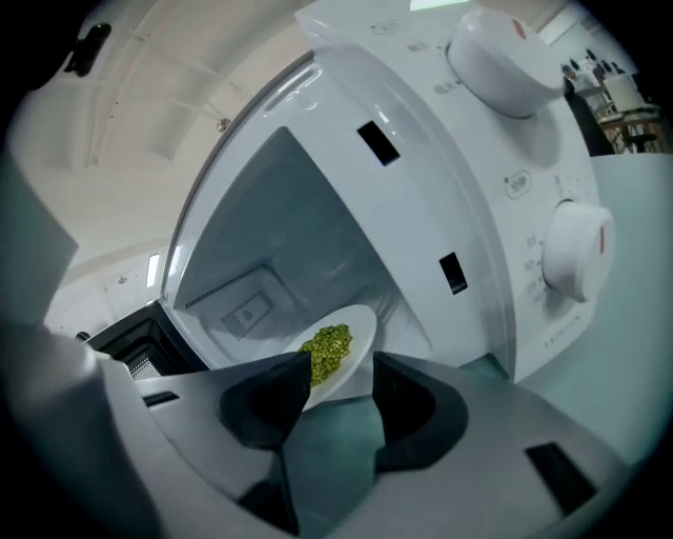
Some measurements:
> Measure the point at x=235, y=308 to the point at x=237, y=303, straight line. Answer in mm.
roughly 13 mm
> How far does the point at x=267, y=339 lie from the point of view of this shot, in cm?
That's 30.4 cm.
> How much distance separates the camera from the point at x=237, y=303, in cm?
Estimated at 30.0 cm.
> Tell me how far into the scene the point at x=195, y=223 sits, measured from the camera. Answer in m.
0.103 m or so.
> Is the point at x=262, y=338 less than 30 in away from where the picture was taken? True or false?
true
